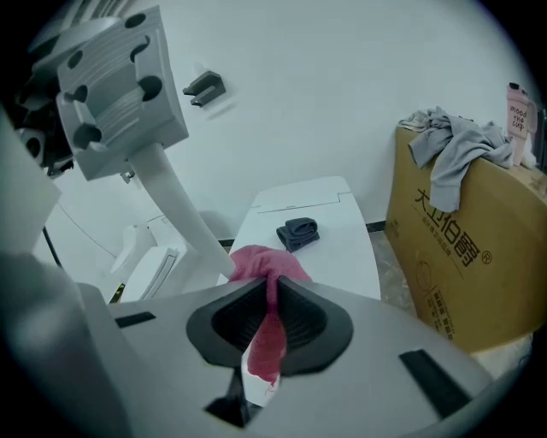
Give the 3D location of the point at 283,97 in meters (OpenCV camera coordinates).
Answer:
(0.038, -0.478, 0.406)

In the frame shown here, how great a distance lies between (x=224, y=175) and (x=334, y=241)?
623 mm

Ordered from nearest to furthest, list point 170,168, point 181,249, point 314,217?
point 170,168
point 314,217
point 181,249

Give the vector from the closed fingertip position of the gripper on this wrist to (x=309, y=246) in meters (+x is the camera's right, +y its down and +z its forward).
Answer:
(0.091, 0.017, 0.182)

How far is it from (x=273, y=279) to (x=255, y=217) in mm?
358

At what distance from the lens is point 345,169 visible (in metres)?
0.54

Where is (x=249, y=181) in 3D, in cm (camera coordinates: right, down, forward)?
(-12.9, -18.3, 65.7)

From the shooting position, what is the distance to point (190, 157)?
62.0cm

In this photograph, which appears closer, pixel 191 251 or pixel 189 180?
pixel 191 251

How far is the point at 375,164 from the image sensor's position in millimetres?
488

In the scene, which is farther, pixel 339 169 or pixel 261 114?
pixel 339 169

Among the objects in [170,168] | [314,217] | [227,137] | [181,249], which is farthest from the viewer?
[181,249]

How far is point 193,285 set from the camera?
0.59m

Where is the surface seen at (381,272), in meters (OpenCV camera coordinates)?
(0.562, 0.291, 0.526)

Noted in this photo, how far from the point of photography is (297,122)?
0.46 m

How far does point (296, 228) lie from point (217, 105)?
633 millimetres

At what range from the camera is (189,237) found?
0.08 metres

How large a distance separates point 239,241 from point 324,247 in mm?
245

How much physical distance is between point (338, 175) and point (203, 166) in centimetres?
70.8

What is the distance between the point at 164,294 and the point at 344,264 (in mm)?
753

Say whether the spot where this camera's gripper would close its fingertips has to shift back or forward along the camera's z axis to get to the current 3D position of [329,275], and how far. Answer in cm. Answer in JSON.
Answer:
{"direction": "forward", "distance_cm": 11.7}

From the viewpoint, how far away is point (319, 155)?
1.717ft

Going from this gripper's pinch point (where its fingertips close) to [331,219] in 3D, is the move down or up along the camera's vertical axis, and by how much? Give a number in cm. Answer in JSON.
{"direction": "up", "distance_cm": 4.6}

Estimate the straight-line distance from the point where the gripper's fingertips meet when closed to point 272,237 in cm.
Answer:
24.6

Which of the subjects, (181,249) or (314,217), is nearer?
(314,217)

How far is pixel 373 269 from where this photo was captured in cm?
19.5

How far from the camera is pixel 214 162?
62.1 centimetres
